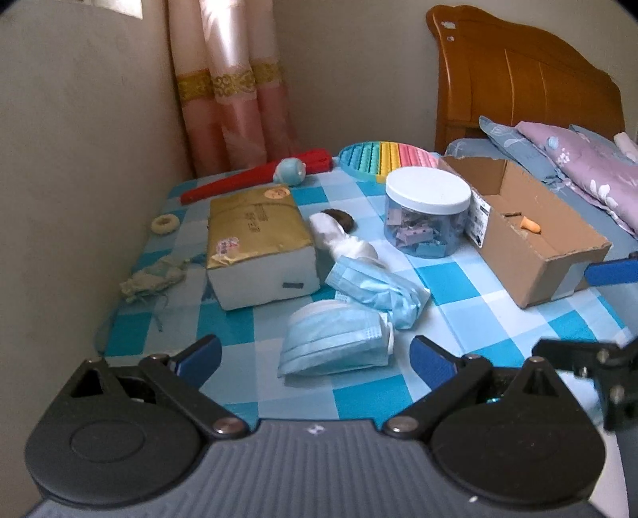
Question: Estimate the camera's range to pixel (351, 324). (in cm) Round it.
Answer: Around 20 cm.

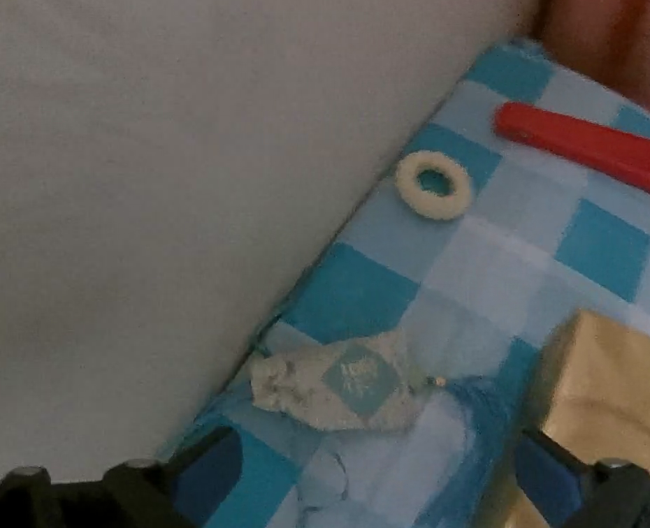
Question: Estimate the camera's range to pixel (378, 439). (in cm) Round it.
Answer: Around 23 cm.

